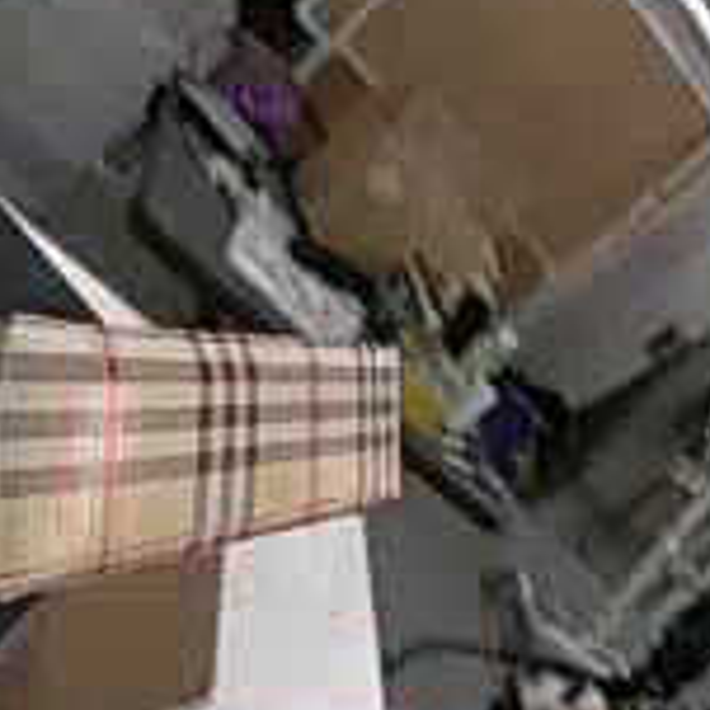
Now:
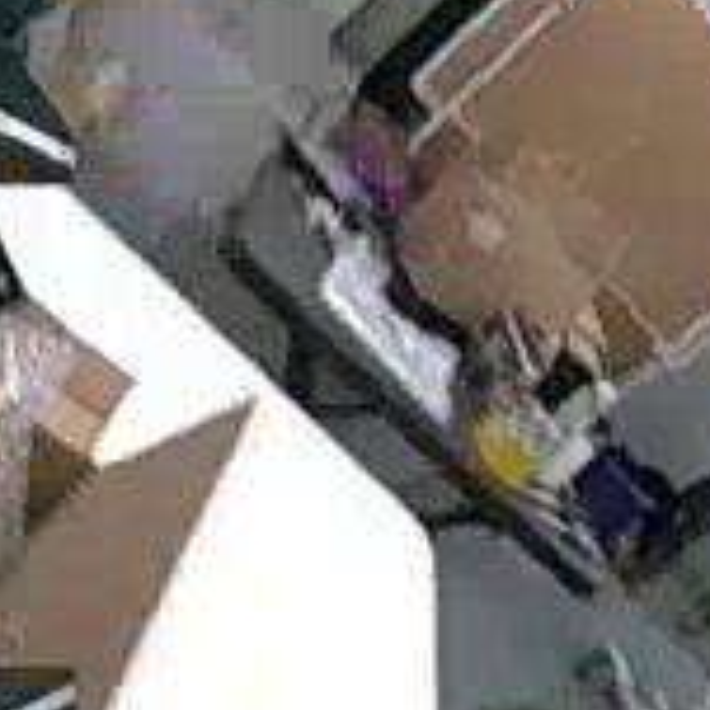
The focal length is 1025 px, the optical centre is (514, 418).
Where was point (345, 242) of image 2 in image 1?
[247, 201]
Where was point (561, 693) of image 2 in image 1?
[474, 617]
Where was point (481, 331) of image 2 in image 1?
[386, 283]
